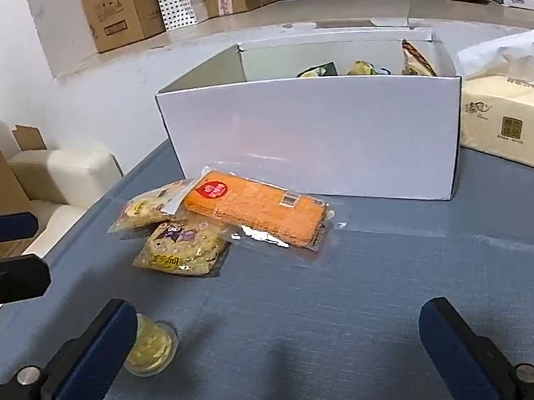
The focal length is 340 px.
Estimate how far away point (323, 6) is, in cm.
63.7
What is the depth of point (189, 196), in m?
0.306
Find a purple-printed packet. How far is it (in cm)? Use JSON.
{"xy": [181, 250], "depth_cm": 28.1}
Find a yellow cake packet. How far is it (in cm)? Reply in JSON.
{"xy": [151, 206], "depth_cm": 31.3}
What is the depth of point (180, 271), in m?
0.272
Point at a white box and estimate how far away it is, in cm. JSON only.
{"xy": [315, 142], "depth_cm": 29.9}
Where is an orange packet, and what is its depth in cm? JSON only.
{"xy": [259, 211], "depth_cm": 29.1}
